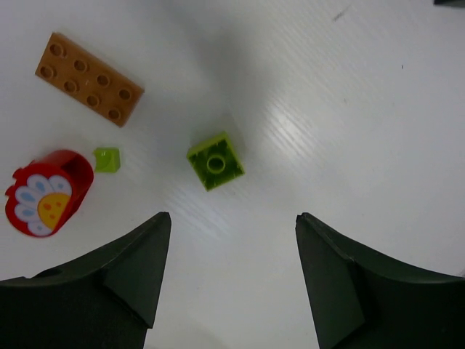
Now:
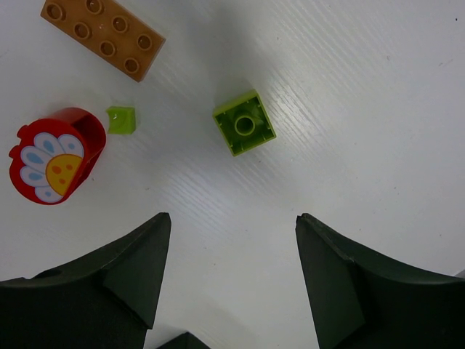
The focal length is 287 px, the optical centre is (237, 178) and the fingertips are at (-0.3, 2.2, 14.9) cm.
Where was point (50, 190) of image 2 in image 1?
[41, 224]
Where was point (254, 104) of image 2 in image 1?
[224, 145]
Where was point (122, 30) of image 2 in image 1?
[105, 85]
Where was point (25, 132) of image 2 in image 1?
[19, 174]
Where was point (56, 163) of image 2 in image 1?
[47, 201]
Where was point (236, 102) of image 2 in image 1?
[207, 143]
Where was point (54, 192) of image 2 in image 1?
[45, 226]
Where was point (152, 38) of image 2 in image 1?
[132, 91]
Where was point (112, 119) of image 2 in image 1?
[100, 157]
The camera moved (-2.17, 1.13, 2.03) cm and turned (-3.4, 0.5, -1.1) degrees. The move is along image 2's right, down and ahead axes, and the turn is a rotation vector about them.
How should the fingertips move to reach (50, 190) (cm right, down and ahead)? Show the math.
In image 1: (41, 224)
Lens distortion: small, but the shift is too small to rely on once the turn is undone
Depth ≈ 18.6 cm
Right of the camera ≈ -12.3 cm
Down from the camera ≈ 0.8 cm
From the fingertips = (right, down, depth) - fingertips = (-12.3, 0.8, 18.6) - (-0.3, 2.2, 14.9) = (-12.0, -1.4, 3.7) cm
Would closing now pinch that exact spot? no
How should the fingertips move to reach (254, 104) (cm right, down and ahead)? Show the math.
In image 1: (224, 145)
Lens distortion: small
Without the rotation = (224, 145) rotated by (3.4, -0.5, 1.1) degrees = (222, 127)
Parallax in x = 222 - 254 = -32 px
Pixels from centre = 222 - 237 = -15 px
Depth = (focal length × move right - pixels from centre × move ahead) / parallax = (287 × (-2.17) - (-15) × 2.03) / (-32) = (-622.79 - (-30.45)) / (-32) = -592.34 / (-32) = 18.5 cm
Right of the camera = (x - centre x) × depth / focal length = (254 - 237) × 18.5 / 287 = 1.1 cm
Down from the camera = (y - centre y) × depth / focal length = (104 - 178) × 18.5 / 287 = -4.8 cm
From the fingertips = (right, down, depth) - fingertips = (1.1, -4.8, 18.5) - (-0.3, 2.2, 14.9) = (1.4, -7.0, 3.6) cm
Would closing now pinch that exact spot? no
